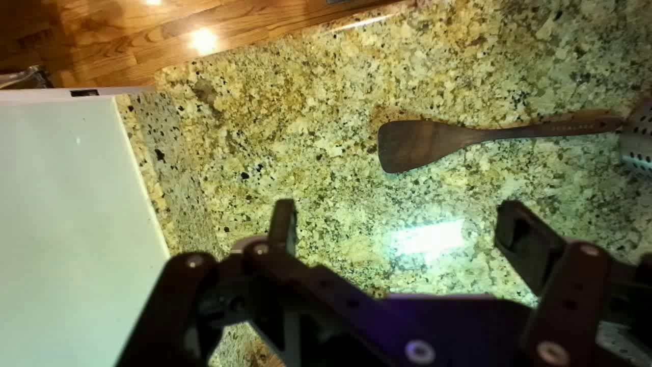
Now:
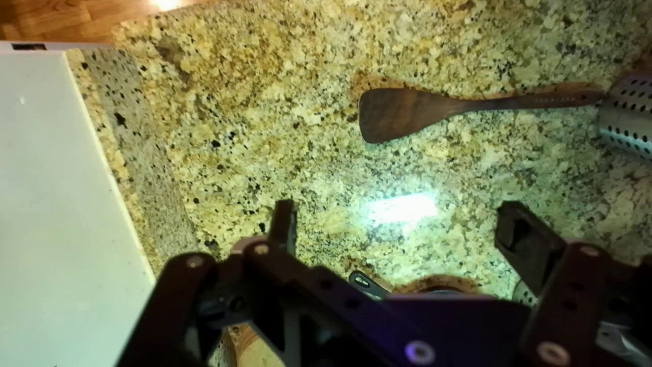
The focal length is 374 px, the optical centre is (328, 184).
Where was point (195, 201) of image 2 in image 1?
[226, 229]
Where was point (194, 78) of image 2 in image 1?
[226, 116]
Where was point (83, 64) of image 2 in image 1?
[129, 107]
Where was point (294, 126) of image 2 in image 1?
[317, 158]
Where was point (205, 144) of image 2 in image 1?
[235, 176]
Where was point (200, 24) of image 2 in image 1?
[232, 67]
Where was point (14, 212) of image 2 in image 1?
[66, 238]
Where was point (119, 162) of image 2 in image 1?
[158, 193]
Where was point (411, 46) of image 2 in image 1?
[426, 80]
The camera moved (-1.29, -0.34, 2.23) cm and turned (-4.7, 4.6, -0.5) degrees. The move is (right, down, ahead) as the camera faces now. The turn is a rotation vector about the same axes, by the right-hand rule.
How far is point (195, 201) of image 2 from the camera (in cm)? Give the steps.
Match in image 1: (226, 229)
Lens distortion: small
Corrected for the turn = (226, 229) rotated by (4.7, -4.6, 0.5) degrees = (193, 198)
Disparity in y = 198 - 201 = -3 px, too small to triangulate
Depth by eye ≈ 56.5 cm
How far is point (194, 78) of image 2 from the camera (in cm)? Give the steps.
Match in image 1: (226, 116)
Lens distortion: small
Corrected for the turn = (226, 116) rotated by (4.7, -4.6, 0.5) degrees = (191, 80)
Disparity in x = 191 - 194 = -3 px, too small to triangulate
Depth by eye ≈ 50.3 cm
